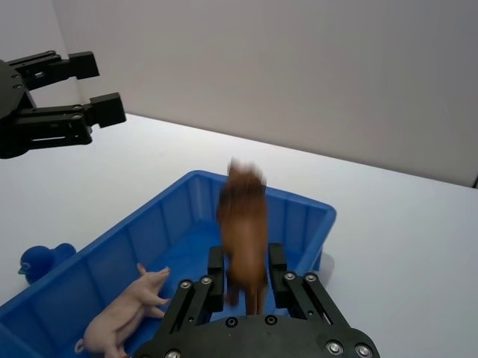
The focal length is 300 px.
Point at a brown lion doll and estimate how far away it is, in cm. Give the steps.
Pixel: (243, 220)
Edge pixels: (221, 237), (267, 237)
Apparent span = 267 - 221 = 46 px
Actual span ≈ 2.5 cm
Distance = focal length · actual span / apparent span = 300 · 2.5 / 46 = 16.3 cm
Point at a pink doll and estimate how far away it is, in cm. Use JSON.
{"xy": [127, 310], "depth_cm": 23.1}
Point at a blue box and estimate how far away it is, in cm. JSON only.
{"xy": [306, 203], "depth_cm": 29.2}
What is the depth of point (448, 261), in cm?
31.4
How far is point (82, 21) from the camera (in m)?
0.653
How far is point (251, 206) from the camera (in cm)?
16.4
